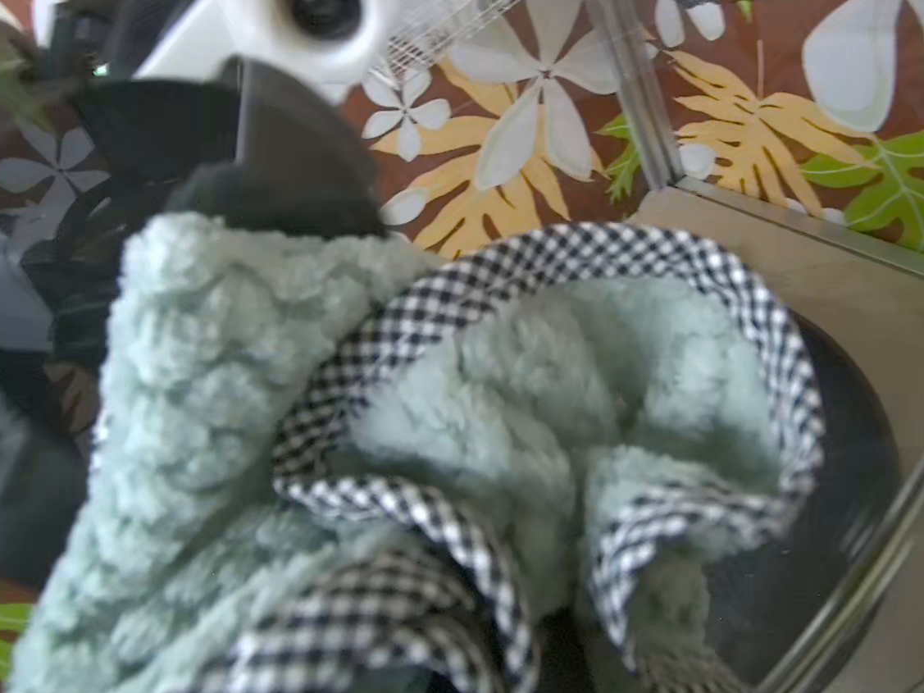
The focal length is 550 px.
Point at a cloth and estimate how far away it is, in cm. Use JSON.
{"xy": [409, 451], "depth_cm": 7.6}
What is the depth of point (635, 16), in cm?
64.5
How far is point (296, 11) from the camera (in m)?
0.14
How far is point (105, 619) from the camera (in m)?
0.07
